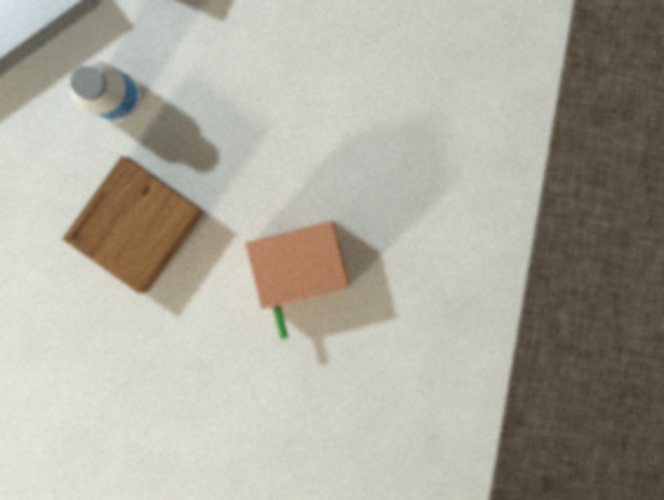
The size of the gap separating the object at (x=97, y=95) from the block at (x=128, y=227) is 4cm.
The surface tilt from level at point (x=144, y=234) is 0°.
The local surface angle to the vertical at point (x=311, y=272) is 90°.
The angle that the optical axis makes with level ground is 86°.
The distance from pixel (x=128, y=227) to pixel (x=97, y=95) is 14cm.
